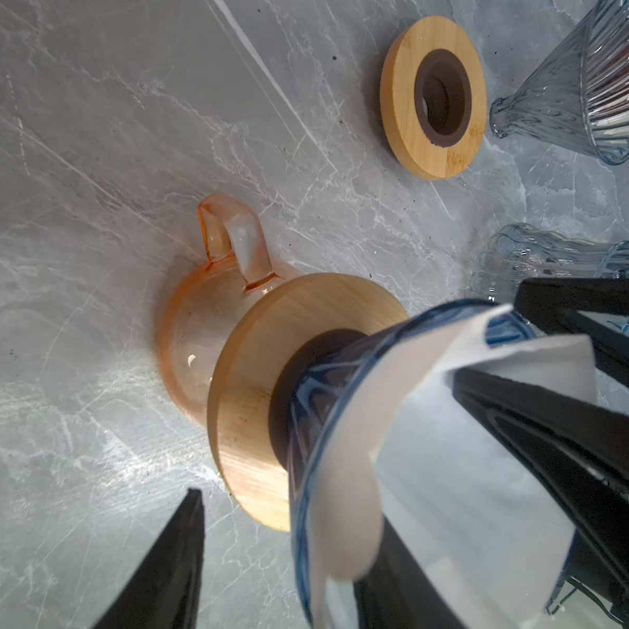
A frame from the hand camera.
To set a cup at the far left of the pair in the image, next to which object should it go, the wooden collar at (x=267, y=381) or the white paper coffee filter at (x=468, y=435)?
the wooden collar

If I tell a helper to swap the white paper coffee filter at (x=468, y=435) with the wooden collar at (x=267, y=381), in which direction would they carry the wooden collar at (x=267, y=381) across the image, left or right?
right

